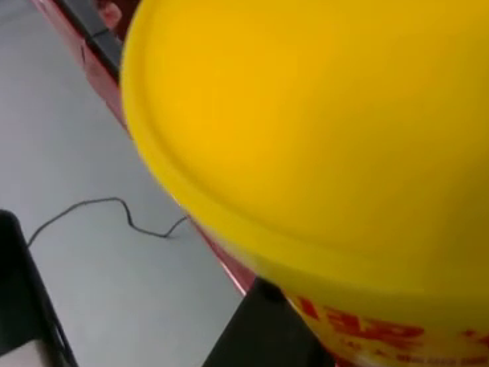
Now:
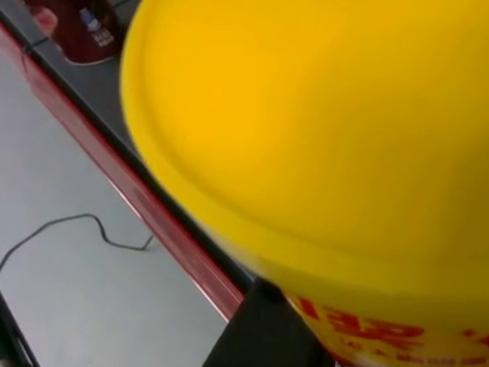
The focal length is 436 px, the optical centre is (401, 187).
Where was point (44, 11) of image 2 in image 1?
[110, 5]
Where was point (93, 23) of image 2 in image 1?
hidden
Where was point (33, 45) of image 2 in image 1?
[93, 36]
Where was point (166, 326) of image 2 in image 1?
[183, 315]
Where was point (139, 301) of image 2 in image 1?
[159, 288]
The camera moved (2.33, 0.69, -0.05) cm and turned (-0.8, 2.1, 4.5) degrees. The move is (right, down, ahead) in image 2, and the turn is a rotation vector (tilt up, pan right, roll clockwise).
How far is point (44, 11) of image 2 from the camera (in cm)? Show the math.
In image 1: (110, 5)
Lens distortion: small
With the camera's turn undone = (110, 5) rotated by (0.8, -2.1, -4.5) degrees = (70, 18)
Disparity in x = 70 - 44 = 26 px
Pixels from centre = 70 - 401 = -331 px
Depth = (focal length * move right - pixels from centre * move ahead) / disparity = (436 * 2.33 - (-331) * (-0.05)) / 26 = (1015.88 - 16.55) / 26 = 999.33 / 26 = 38.4 cm
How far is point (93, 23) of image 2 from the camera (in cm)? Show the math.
In image 1: hidden, so can't triangulate
Estimated depth: about 41.1 cm
